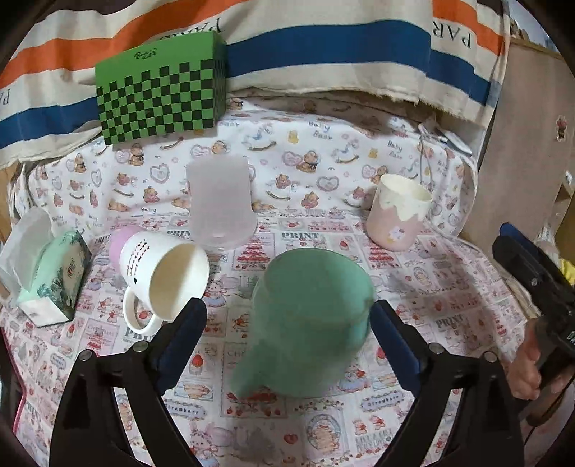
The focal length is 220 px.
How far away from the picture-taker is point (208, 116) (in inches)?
9.17

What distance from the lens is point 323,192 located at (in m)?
0.358

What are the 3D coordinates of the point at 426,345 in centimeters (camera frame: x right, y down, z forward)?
(5.5, 4.2, 6.8)

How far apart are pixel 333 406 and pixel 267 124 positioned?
1.087 feet

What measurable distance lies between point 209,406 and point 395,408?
0.164 m

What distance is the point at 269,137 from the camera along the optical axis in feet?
0.928

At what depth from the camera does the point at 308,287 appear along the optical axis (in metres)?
0.114

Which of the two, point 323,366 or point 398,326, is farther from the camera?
point 323,366

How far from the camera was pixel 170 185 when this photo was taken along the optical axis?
30.0 cm

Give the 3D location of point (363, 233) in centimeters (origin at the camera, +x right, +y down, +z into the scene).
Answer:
(12.2, -1.0, 33.7)

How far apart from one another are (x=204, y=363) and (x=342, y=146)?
330mm

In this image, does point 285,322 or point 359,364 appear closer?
point 285,322

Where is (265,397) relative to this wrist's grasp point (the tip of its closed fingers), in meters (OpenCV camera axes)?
(-0.017, 0.097, 0.020)

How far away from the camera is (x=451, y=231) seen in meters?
0.438

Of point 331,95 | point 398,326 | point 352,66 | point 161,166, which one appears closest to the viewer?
point 398,326

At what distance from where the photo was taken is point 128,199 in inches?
11.84

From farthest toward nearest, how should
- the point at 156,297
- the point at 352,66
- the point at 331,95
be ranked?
the point at 331,95 → the point at 352,66 → the point at 156,297

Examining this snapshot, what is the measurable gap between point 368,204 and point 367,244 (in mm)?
103

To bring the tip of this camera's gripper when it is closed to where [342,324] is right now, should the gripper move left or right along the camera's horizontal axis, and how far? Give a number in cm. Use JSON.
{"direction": "right", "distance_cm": 2.7}

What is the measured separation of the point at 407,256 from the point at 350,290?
239mm

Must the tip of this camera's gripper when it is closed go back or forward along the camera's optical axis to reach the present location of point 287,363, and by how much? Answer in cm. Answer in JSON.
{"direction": "back", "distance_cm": 2.0}

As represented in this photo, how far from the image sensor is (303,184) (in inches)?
13.54

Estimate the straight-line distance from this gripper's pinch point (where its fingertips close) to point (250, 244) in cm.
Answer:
17.7

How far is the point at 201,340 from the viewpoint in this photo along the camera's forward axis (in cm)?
18.5

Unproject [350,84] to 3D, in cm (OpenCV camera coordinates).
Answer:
(9.2, -22.4, 25.0)

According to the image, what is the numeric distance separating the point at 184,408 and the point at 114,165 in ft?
1.129

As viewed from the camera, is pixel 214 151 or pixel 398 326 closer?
pixel 398 326
